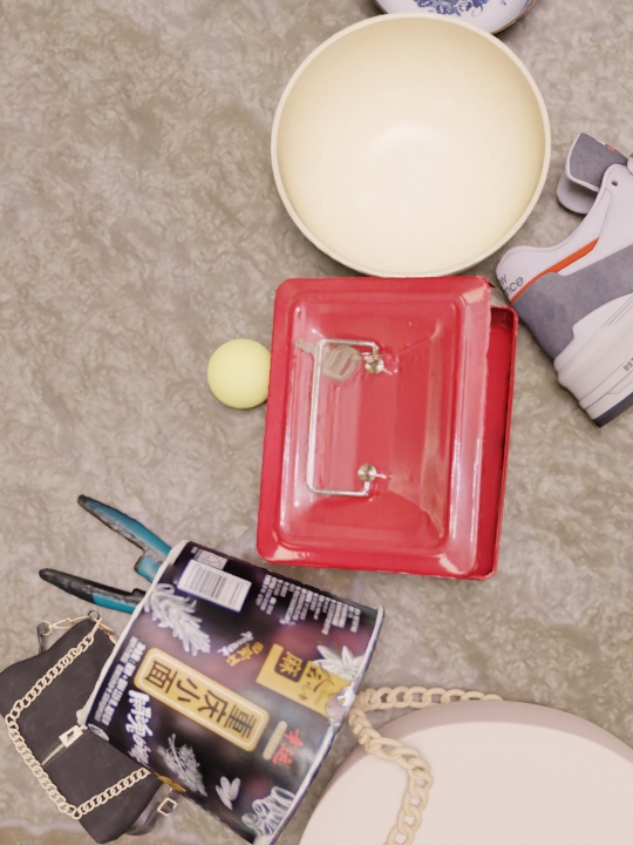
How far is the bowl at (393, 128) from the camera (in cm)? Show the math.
Endpoints: (270, 144), (550, 144)
Actual size ≈ 15.9 cm
Size in pixels = 550 - 270 = 280 px
Focal length ≈ 1080 px
Distance = focal length * actual size / size in pixels = 1080 * 15.9 / 280 = 61.3 cm
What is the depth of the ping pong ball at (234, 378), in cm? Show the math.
Endpoints: (239, 338), (239, 409)
Actual size ≈ 4.1 cm
Size in pixels = 409 - 338 = 71 px
Distance = focal length * actual size / size in pixels = 1080 * 4.1 / 71 = 62.4 cm
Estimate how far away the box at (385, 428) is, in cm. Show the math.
Endpoints: (385, 279), (385, 571)
Actual size ≈ 16.1 cm
Size in pixels = 571 - 279 = 292 px
Distance = focal length * actual size / size in pixels = 1080 * 16.1 / 292 = 59.5 cm
